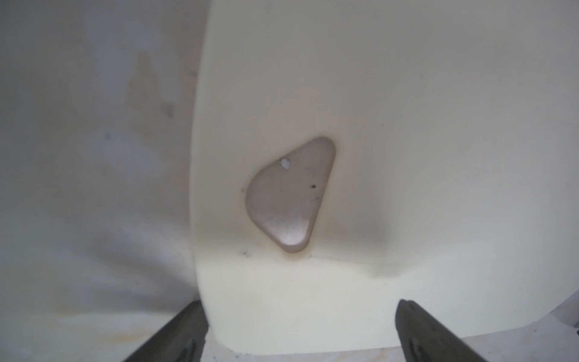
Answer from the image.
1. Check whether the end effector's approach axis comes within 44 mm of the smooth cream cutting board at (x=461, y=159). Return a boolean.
false
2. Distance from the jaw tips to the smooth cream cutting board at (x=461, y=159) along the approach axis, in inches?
0.5
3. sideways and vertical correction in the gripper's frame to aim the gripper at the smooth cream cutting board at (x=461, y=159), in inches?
2.5 right, then 2.4 up
